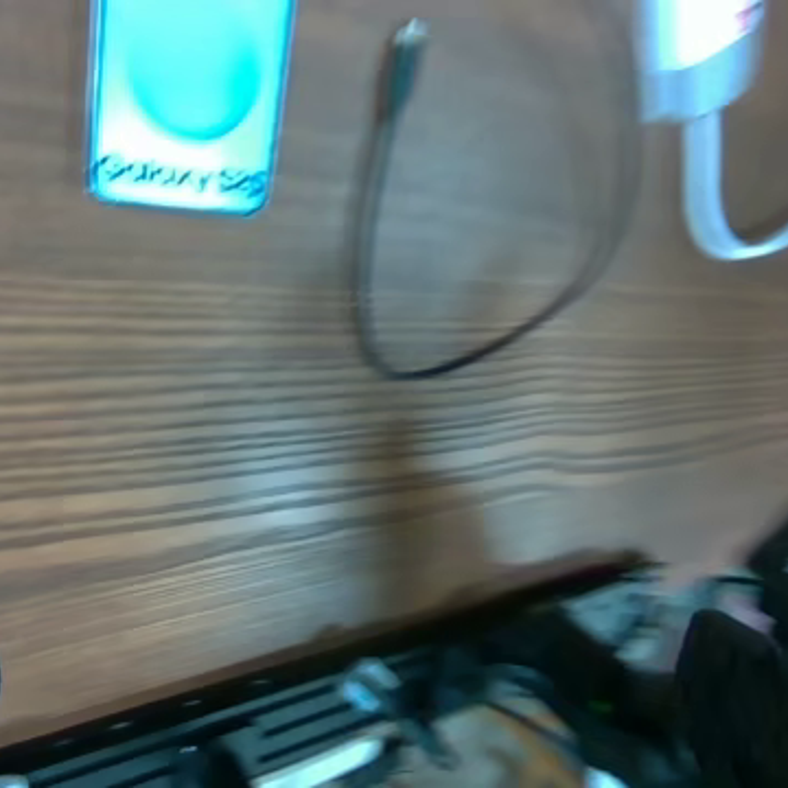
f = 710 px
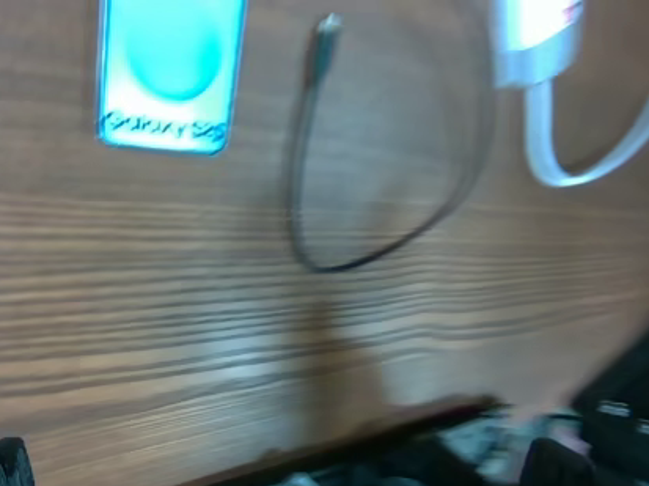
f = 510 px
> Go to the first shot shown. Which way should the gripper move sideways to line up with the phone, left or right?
left
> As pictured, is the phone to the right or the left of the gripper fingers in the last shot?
left
